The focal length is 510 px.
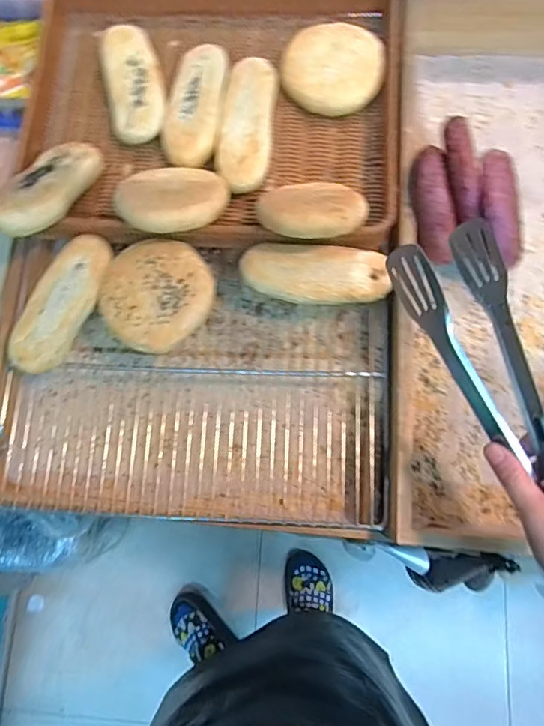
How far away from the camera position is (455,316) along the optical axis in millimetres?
579

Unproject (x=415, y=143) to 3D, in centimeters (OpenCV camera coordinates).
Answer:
(15.4, -23.6, 54.7)

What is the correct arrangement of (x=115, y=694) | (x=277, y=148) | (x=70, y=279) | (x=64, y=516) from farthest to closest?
(x=115, y=694)
(x=64, y=516)
(x=277, y=148)
(x=70, y=279)

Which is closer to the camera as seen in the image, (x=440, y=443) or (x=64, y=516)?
(x=440, y=443)

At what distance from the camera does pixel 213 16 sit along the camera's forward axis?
2.087 feet

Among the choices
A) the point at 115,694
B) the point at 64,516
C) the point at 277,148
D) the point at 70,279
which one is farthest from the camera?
the point at 115,694

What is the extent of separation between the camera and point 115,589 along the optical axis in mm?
1304

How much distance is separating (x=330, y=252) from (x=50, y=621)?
50.01 inches

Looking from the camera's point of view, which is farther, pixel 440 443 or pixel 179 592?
pixel 179 592

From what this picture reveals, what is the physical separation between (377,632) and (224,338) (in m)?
1.043

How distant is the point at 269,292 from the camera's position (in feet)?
1.724

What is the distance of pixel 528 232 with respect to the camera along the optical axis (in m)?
0.598

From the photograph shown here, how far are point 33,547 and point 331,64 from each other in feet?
3.258

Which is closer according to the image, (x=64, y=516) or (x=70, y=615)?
(x=64, y=516)

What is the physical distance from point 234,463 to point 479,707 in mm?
1130

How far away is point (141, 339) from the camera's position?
0.512 meters

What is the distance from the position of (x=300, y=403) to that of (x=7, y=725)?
4.224 feet

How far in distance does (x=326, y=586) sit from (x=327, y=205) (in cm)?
104.5

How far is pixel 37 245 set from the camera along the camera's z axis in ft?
1.924

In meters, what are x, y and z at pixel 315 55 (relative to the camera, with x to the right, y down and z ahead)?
(0.048, -0.345, 0.572)

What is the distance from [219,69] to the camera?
22.62 inches

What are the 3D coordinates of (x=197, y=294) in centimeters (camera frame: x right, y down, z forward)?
(-7.6, -7.0, 51.9)

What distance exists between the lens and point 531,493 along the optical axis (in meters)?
0.349
